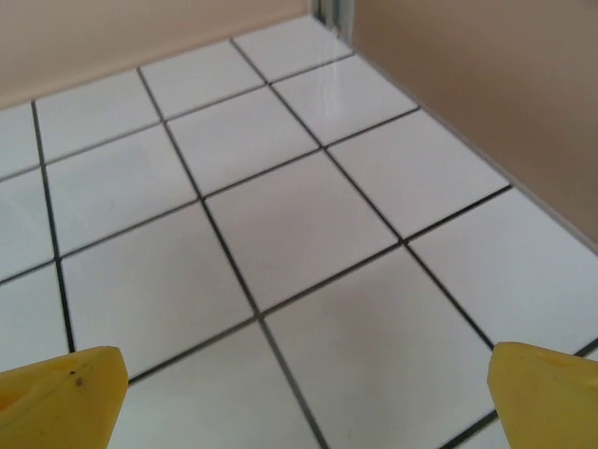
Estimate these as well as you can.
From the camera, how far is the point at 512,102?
10.7 in.
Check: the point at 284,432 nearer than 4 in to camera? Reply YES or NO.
NO.
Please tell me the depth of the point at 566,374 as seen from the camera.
2.8 in.
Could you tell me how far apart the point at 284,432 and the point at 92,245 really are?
6.7 in.
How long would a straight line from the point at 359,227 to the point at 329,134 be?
3.7 in.
